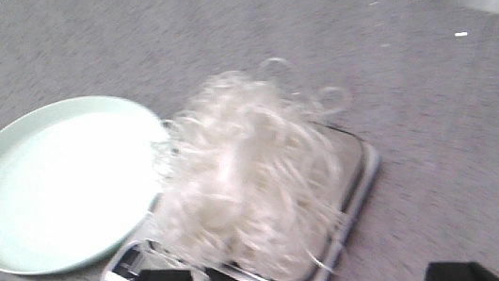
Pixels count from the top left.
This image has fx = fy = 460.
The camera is 32.9 centimetres above the table.
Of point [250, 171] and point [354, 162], point [250, 171] is higher.
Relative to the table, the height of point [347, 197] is 3.1 centimetres.
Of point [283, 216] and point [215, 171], point [215, 171] is higher.
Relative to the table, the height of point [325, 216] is 3.6 centimetres.
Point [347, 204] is 2.3 centimetres above the table.
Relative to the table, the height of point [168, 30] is 0.0 centimetres.
